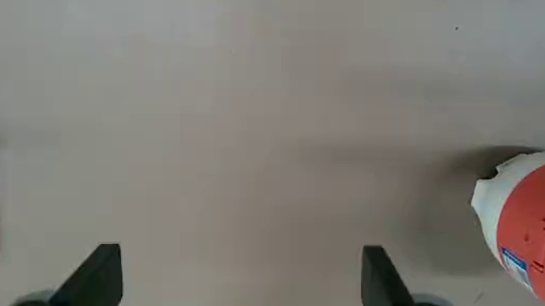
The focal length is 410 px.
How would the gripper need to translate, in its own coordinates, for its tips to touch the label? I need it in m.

right by 0.286, down by 0.153 and forward by 0.291

